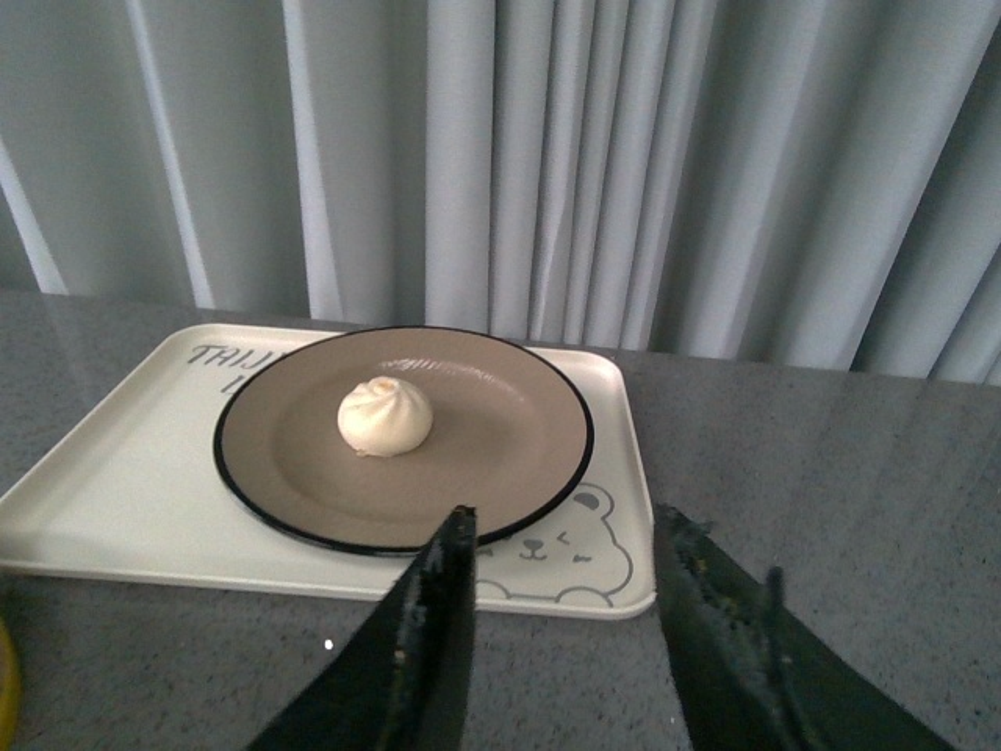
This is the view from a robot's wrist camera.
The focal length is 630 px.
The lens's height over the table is 271 mm.
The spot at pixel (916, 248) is 120 mm above the table.
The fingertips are 201 mm off the table.
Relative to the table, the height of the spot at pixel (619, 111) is 216 mm.
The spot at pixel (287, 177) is 141 mm above the table.
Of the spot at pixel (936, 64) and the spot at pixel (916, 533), the spot at pixel (936, 64) is higher.
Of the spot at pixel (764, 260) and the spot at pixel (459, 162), the spot at pixel (764, 260) is lower.
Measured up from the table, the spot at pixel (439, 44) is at 253 mm.
